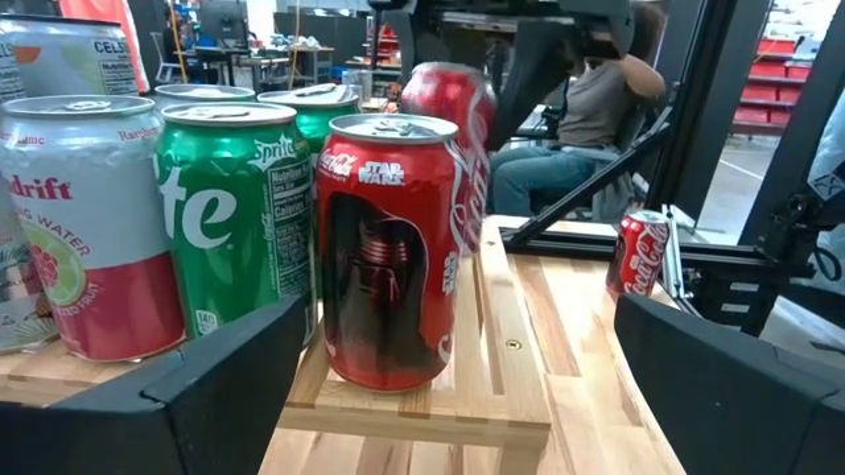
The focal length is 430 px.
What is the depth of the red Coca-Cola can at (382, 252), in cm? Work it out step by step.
Actual span ~ 5.8 cm
Endpoints: (318, 252), (458, 252)
Apparent span = 458 - 318 = 140 px
Distance = focal length * actual span / apparent span = 430 * 5.8 / 140 = 17.8 cm
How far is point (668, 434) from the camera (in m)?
0.09
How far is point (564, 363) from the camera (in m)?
0.49
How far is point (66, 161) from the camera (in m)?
0.16
